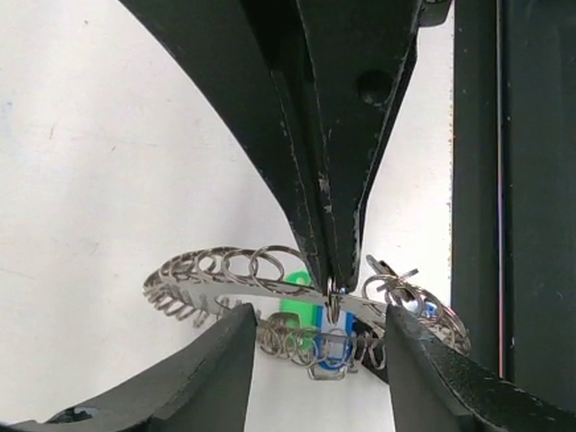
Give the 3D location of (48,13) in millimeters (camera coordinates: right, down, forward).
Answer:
(-168, -141, 386)

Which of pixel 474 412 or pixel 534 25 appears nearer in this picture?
pixel 474 412

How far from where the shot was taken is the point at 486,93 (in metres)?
0.363

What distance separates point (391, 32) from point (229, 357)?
72 millimetres

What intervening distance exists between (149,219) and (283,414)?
147 mm

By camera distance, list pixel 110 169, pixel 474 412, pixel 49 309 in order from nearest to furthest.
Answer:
pixel 474 412
pixel 49 309
pixel 110 169

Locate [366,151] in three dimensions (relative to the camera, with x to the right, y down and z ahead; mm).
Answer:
(18, -15, 118)

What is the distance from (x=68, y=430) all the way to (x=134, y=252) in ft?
0.914

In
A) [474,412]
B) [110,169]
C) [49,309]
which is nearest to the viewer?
[474,412]

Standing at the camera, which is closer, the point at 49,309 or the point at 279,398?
the point at 279,398

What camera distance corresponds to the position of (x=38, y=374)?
0.312m

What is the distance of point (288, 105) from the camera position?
111 mm

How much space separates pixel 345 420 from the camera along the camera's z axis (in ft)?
0.976

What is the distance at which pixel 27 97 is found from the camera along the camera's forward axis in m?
0.367

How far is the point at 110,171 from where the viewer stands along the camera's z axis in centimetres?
34.9

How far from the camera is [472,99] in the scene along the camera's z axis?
0.362 meters

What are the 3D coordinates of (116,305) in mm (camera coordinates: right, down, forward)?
(-105, 55, 322)

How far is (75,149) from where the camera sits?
0.354m

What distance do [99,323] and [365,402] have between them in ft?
0.552

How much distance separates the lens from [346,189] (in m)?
0.129

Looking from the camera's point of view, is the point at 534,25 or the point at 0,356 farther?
the point at 534,25

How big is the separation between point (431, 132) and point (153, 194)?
7.42 inches

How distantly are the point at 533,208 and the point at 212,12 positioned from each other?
297 millimetres
